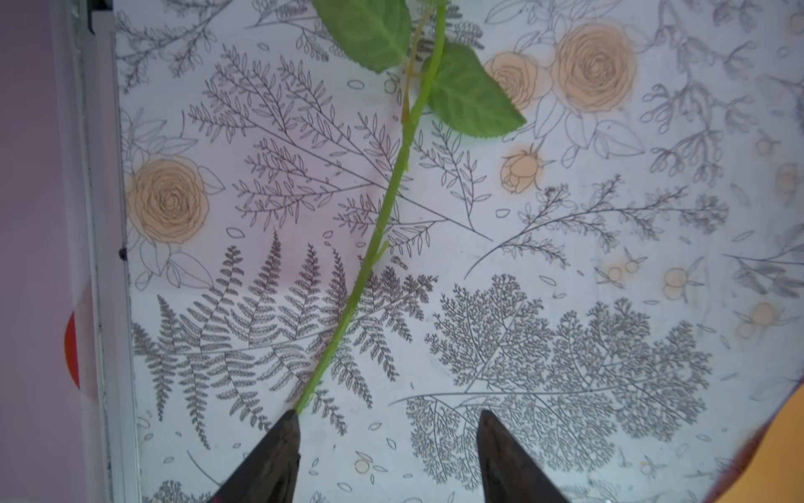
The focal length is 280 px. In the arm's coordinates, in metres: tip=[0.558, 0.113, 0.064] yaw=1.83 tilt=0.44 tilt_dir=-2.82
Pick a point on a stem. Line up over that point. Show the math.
Stem: at (411, 124)
Going straight down, the gripper lands at: (390, 368)
Gap right in the image ≈ 0.011 m
Gap up in the image ≈ 0.111 m
Image right, in the arm's axes = (cos(yaw), sin(yaw)) = (cos(1.83), sin(1.83)) = (-0.256, 0.967)
Image up, in the arm's axes = (-sin(yaw), cos(yaw)) = (-0.967, -0.256)
Move = gap right * image right + gap up * image up = 0.011 * (-0.256, 0.967) + 0.111 * (-0.967, -0.256) = (-0.110, -0.018) m
Goal = tip + move = (0.558, 0.113) + (-0.110, -0.018) = (0.448, 0.095) m
Length of the move = sqrt((-0.110)^2 + (-0.018)^2) = 0.111 m
Already lined up (within 0.02 m)? 0.111 >= 0.02, so no
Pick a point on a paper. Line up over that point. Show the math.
Paper: at (584, 290)
Going straight down, the gripper lands at: (390, 368)
Gap right in the image ≈ 0.097 m
Gap up in the image ≈ 0.037 m
Image right, in the arm's axes = (cos(yaw), sin(yaw)) = (cos(1.83), sin(1.83)) = (-0.256, 0.967)
Image up, in the arm's axes = (-sin(yaw), cos(yaw)) = (-0.967, -0.256)
Move = gap right * image right + gap up * image up = 0.097 * (-0.256, 0.967) + 0.037 * (-0.967, -0.256) = (-0.061, 0.084) m
Goal = tip + move = (0.558, 0.113) + (-0.061, 0.084) = (0.497, 0.197) m
Length of the move = sqrt((-0.061)^2 + 0.084^2) = 0.104 m
Already lined up (within 0.02 m)? 0.104 >= 0.02, so no
